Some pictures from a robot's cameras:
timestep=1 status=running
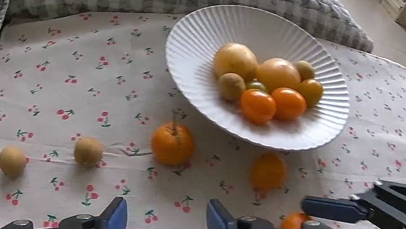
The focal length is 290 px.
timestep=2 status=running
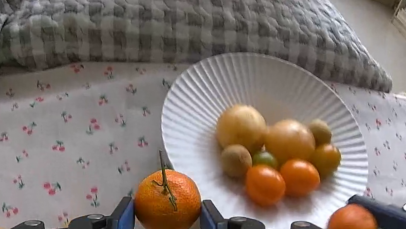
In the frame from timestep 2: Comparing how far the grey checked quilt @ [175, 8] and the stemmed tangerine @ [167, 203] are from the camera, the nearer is the stemmed tangerine.
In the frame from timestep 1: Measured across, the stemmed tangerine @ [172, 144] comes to 0.04 m.
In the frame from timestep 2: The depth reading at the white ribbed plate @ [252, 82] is 0.31 m.
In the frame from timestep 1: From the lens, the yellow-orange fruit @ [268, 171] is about 0.25 m away.
